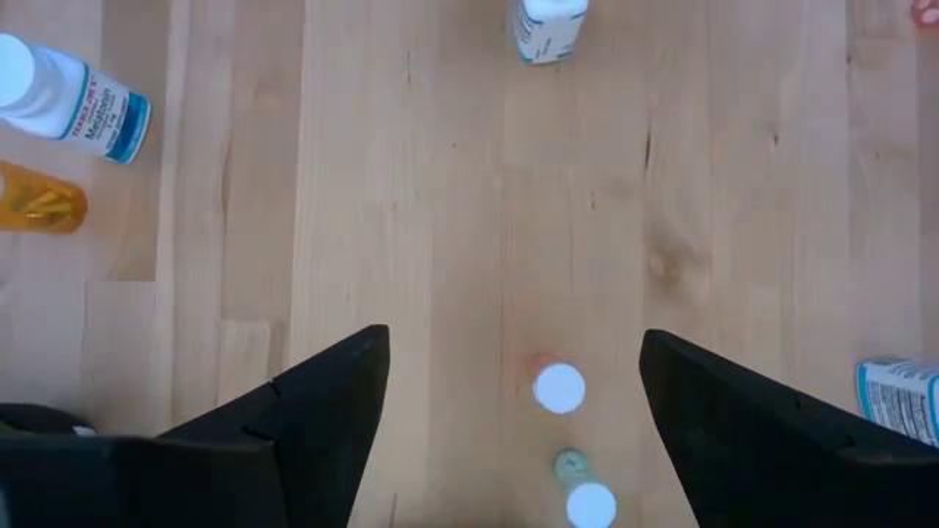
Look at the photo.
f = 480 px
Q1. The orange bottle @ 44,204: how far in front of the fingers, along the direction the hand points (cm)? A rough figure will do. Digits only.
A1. 19

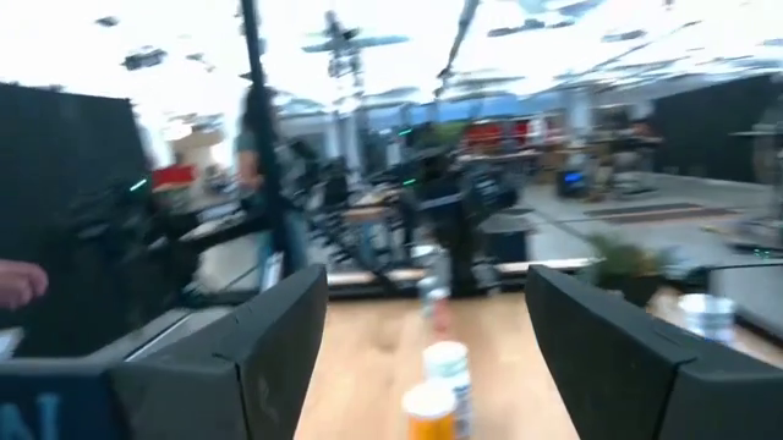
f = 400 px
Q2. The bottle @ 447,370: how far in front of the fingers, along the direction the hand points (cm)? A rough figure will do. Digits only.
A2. 21

